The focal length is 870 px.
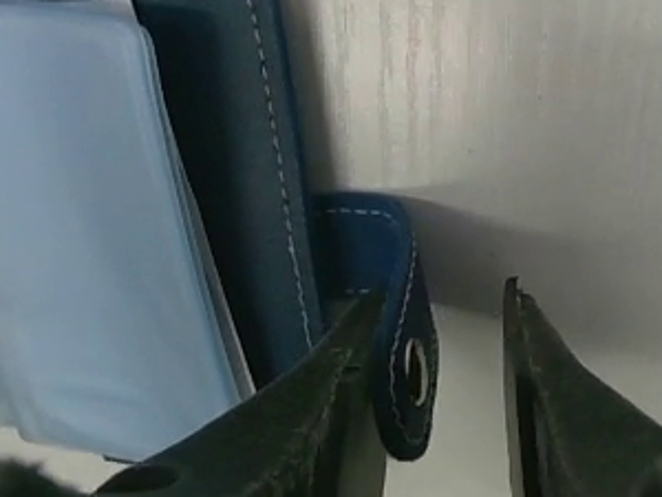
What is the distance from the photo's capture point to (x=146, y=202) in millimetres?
146

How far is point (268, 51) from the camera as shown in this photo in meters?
0.14

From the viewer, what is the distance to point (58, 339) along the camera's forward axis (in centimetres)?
17.7

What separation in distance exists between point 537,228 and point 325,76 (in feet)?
0.14

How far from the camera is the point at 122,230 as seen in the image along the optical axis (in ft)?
0.50

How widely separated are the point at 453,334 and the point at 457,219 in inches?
0.94

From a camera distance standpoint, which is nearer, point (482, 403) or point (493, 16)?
point (493, 16)

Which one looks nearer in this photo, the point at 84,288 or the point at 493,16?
the point at 493,16

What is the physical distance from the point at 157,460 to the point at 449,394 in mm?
89

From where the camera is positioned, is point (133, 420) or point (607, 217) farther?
point (133, 420)

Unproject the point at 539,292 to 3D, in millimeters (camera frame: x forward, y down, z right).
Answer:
(148, 8, 36)

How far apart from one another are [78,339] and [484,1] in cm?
10.0

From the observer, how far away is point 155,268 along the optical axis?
6.05 inches

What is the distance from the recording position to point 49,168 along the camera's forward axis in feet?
0.51

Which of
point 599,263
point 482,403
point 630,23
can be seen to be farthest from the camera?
point 482,403

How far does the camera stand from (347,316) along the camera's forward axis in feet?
0.44

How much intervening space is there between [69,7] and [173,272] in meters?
0.04

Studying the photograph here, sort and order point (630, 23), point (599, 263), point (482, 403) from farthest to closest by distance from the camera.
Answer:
point (482, 403) > point (599, 263) > point (630, 23)

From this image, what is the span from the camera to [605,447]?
8.1 cm

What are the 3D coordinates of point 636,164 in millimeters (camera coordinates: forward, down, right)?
(130, -13, 48)

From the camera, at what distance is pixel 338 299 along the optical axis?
159 mm

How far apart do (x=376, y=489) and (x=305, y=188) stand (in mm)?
50

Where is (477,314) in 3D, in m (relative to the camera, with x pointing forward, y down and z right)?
(0.155, 0.012, 0.026)
